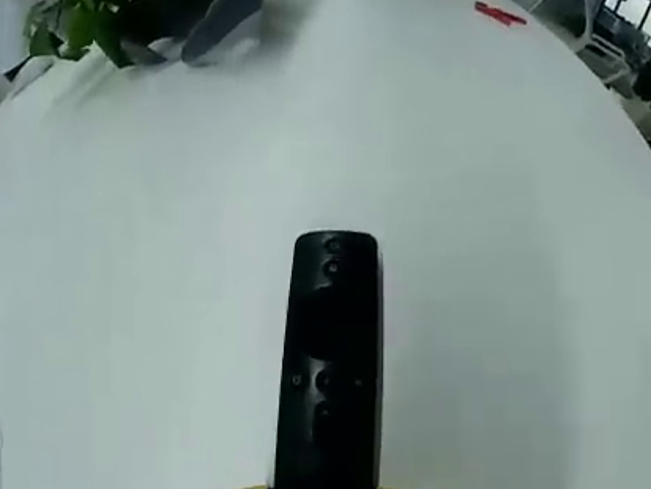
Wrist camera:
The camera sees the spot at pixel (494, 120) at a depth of 22.6 centimetres.
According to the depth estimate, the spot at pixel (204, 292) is 15.2 centimetres from the camera.
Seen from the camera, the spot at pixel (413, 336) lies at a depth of 13.8 centimetres.
